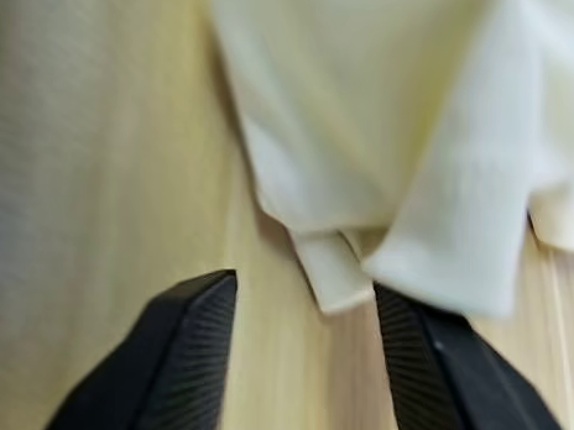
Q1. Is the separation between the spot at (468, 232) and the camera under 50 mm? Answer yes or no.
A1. no

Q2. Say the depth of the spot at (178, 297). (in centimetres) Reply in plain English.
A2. Relative to the camera, the spot at (178, 297) sits at a depth of 7.2 cm.

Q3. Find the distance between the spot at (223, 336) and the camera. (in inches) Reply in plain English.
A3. The spot at (223, 336) is at a depth of 3.3 in.

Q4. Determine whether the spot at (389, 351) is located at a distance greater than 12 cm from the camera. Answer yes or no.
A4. no

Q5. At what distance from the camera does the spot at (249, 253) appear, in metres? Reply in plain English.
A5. The distance from the camera to the spot at (249, 253) is 0.133 m.

